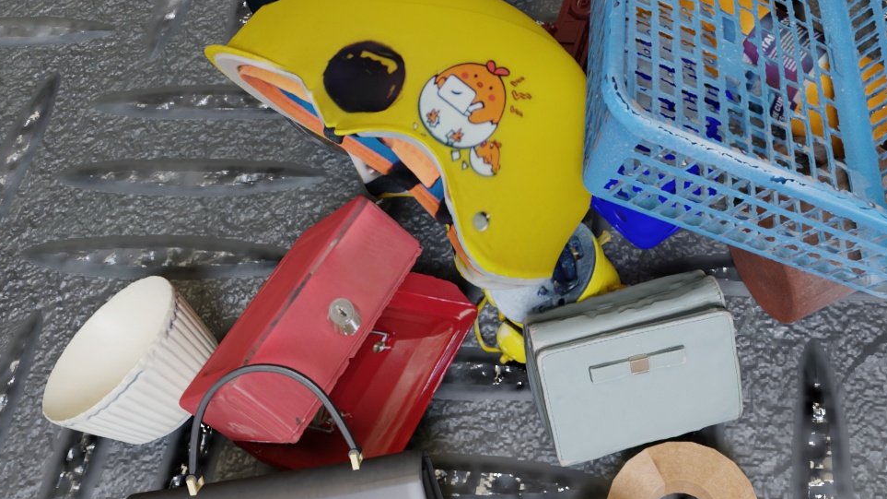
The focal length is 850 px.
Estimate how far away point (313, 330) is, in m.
0.486
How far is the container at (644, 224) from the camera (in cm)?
61.2
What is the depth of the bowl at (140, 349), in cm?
58.0
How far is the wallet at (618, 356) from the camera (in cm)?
53.9
